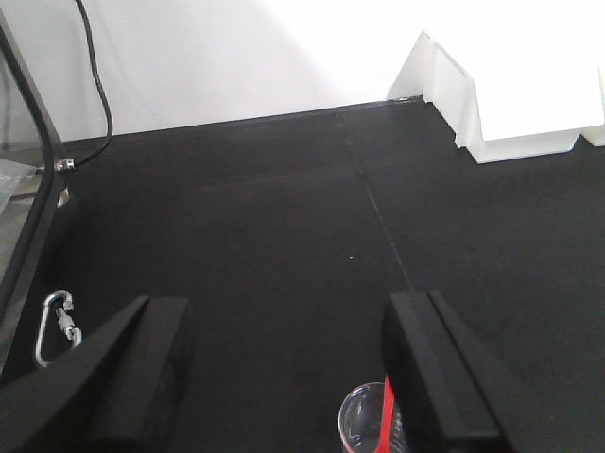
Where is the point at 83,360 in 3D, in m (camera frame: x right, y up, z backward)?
(-0.037, -0.028, -0.084)

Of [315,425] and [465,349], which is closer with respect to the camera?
[465,349]

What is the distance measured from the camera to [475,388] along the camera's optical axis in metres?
0.08

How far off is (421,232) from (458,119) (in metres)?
0.20

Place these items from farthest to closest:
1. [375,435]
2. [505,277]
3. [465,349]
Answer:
1. [505,277]
2. [375,435]
3. [465,349]

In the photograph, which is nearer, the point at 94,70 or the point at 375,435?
the point at 375,435

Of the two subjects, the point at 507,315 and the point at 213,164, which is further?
the point at 213,164

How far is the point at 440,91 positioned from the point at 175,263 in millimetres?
459

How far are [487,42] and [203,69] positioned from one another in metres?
0.44

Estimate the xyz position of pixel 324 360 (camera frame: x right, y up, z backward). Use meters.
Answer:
(0.029, -0.140, -0.420)

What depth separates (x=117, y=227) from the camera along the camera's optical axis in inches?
22.82

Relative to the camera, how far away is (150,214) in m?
0.59

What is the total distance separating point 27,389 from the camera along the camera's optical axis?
7.5 centimetres

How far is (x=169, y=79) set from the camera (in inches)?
27.88

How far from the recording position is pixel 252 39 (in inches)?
27.00

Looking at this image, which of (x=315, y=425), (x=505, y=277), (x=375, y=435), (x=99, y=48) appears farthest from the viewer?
(x=99, y=48)

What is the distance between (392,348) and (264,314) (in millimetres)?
370

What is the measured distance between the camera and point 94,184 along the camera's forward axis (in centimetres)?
65.4

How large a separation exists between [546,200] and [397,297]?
1.746ft

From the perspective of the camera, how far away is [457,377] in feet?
0.28

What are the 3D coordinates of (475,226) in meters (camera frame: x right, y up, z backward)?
(0.209, -0.024, -0.536)

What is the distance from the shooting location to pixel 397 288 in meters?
0.48

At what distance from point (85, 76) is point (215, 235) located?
0.34 metres
